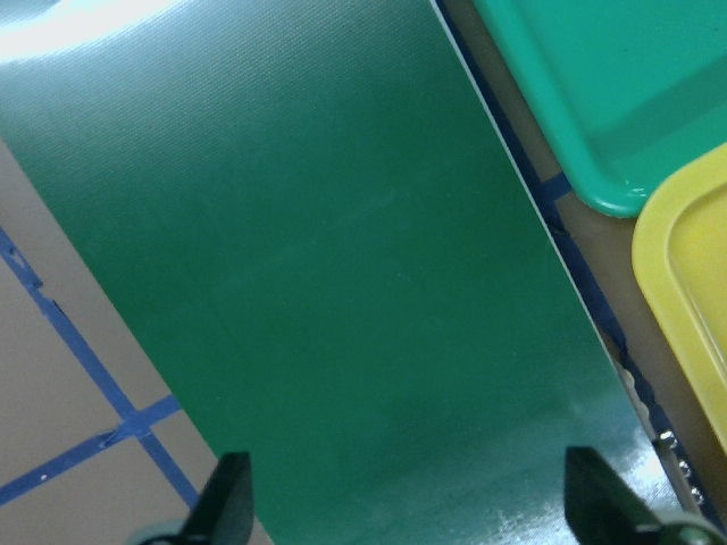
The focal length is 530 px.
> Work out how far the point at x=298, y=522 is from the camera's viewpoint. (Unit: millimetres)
About 210 millimeters
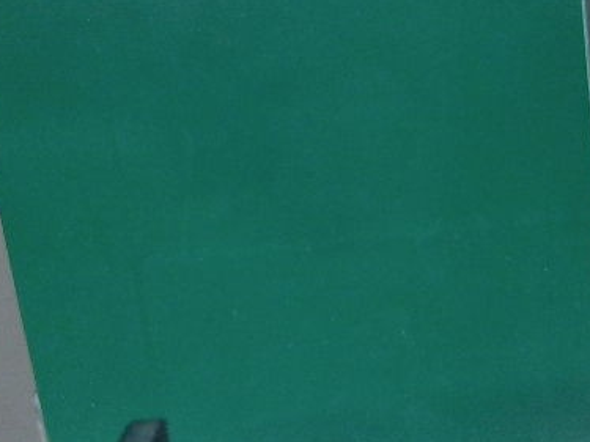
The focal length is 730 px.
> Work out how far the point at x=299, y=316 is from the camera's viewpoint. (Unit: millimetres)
About 189 millimeters
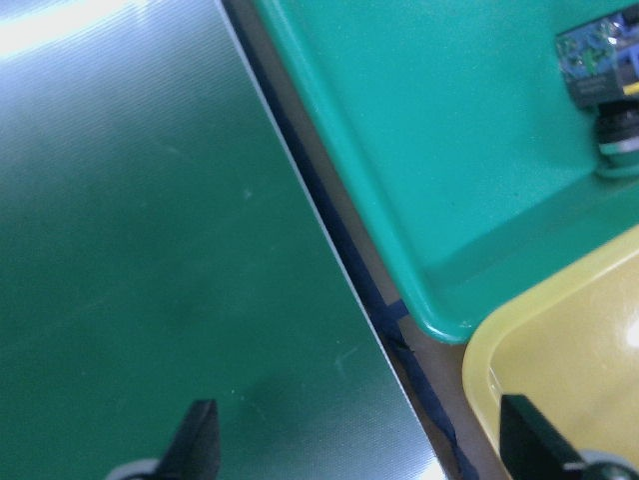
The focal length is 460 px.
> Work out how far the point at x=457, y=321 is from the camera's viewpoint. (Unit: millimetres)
About 230 millimeters
